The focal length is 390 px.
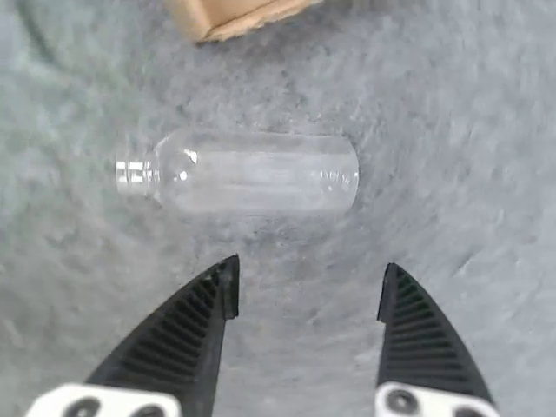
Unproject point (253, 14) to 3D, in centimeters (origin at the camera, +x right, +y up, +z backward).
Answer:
(-1.4, 8.1, -16.3)

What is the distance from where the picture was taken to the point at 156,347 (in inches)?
3.62

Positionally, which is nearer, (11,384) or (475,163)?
(11,384)

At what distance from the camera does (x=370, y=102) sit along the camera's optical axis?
243mm

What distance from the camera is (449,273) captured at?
0.316 metres

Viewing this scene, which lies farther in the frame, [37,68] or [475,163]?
[475,163]

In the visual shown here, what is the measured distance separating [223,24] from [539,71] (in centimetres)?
25.0

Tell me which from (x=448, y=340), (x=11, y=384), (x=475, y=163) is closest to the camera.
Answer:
(x=448, y=340)

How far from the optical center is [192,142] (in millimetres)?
210

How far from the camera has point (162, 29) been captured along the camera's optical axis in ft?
0.632

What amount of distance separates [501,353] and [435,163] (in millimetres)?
212

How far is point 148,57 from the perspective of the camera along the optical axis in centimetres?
19.4

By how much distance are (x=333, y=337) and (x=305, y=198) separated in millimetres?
113

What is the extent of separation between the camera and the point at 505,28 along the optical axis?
26.6 centimetres

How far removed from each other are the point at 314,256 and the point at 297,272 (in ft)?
0.050

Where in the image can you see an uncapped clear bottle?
(244,172)

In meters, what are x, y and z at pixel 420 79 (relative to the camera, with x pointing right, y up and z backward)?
(0.086, 0.083, -0.252)

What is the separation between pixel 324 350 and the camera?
0.292m
